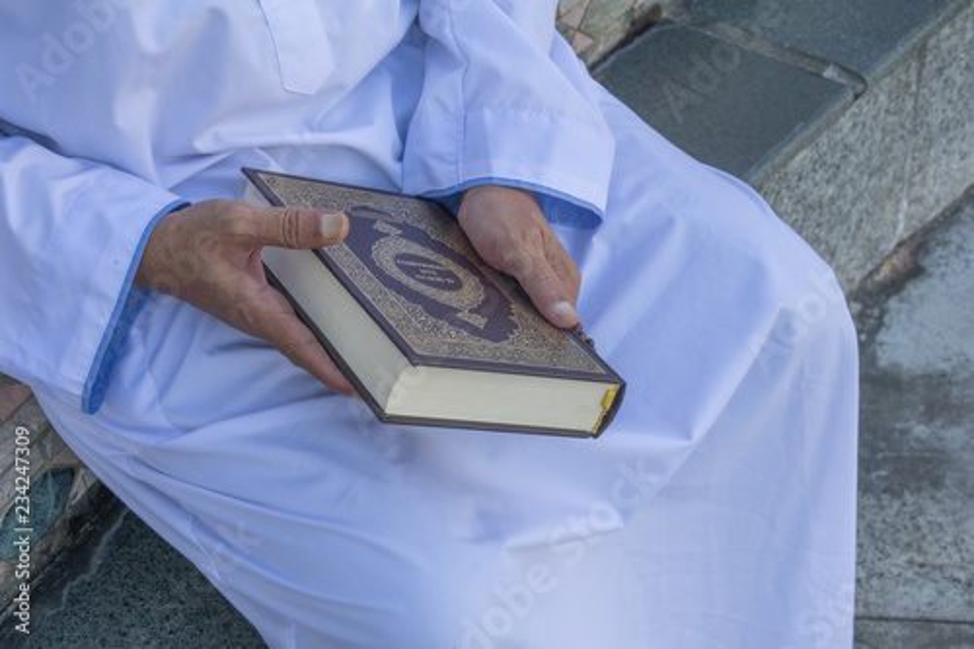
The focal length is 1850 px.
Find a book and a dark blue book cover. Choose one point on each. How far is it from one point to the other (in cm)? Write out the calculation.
Book: pixel (431, 320), depth ≈ 94.1 cm
Dark blue book cover: pixel (435, 287), depth ≈ 98.4 cm
Gap in the image plane ≈ 1.8 cm
Depth gap = 98.4 - 94.1 = 4.3 cm
Straight-line distance = √(gap in the image plane² + depth gap²) = √(1.8² + 4.3²) = 4.7 cm
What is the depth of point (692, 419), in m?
1.024
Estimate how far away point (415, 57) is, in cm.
120.1
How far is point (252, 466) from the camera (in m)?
1.009
